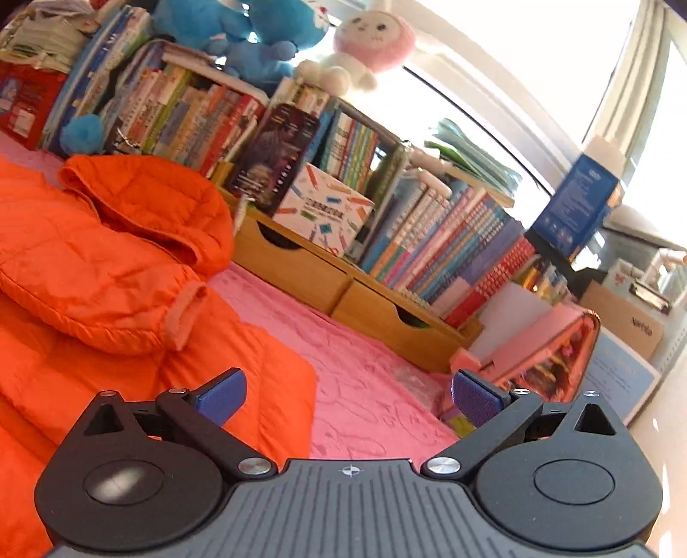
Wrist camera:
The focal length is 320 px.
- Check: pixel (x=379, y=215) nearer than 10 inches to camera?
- No
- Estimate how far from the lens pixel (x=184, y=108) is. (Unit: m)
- 0.398 meters
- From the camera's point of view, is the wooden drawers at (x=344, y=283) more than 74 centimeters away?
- No
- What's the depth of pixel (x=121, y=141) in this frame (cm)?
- 35.9 centimeters
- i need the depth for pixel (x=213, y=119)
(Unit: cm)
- 39.7 centimeters
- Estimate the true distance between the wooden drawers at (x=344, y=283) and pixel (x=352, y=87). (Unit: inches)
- 12.5 inches
